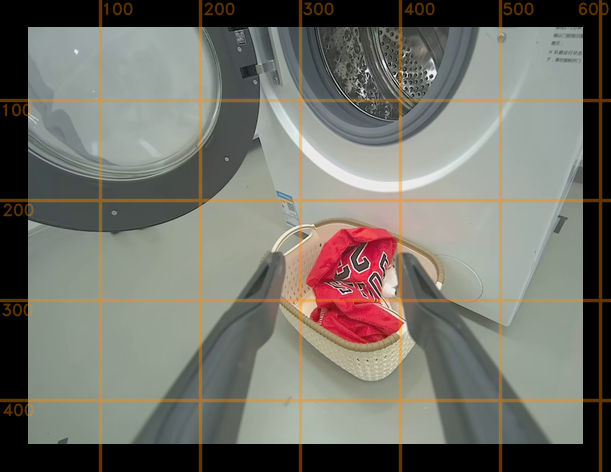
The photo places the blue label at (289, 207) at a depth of 70 centimeters.
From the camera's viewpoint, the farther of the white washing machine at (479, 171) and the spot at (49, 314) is the spot at (49, 314).
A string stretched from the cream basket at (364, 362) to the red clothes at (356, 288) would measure 13 centimeters.
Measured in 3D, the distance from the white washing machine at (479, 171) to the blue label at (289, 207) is 43 centimeters.
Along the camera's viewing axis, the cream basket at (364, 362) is 39 centimeters out.
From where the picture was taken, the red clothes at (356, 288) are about 48 centimeters away.
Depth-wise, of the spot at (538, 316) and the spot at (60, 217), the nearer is the spot at (60, 217).
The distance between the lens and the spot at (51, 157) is 29 centimeters.
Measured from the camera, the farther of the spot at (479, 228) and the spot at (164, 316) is the spot at (164, 316).
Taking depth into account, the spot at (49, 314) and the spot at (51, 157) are 68 centimeters apart.
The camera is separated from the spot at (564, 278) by 53 centimeters.
